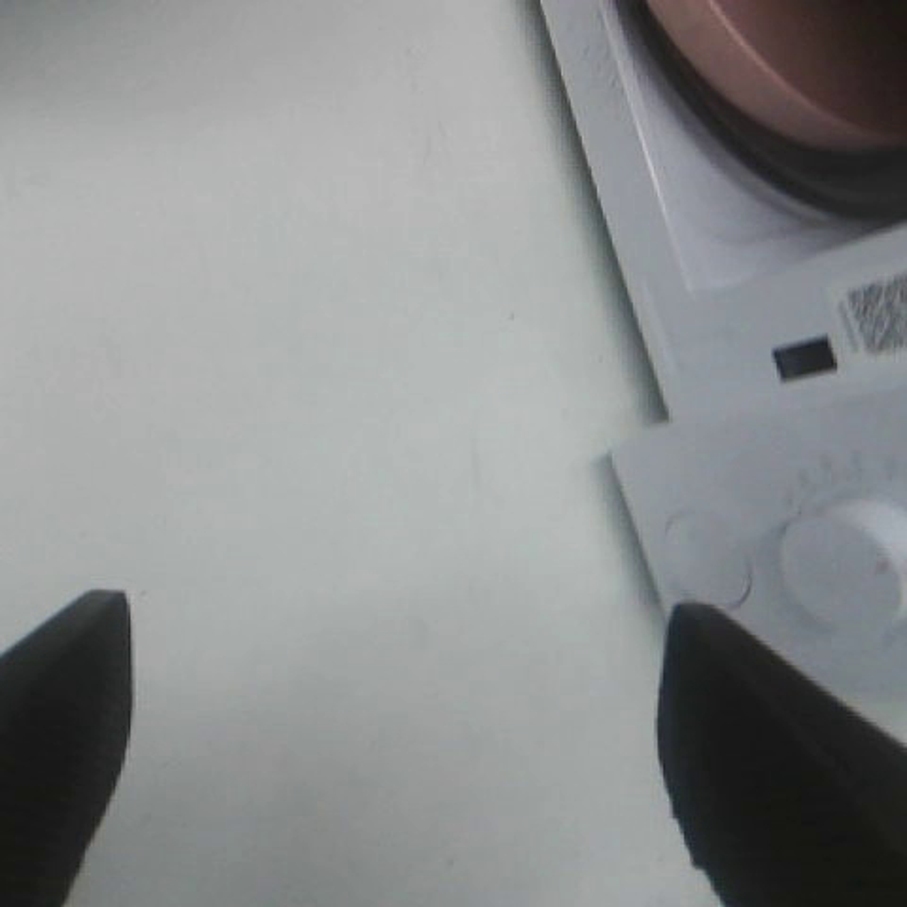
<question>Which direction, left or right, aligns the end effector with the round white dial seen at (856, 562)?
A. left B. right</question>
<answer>B. right</answer>
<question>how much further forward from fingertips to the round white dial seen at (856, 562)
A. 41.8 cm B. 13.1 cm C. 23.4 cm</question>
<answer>B. 13.1 cm</answer>
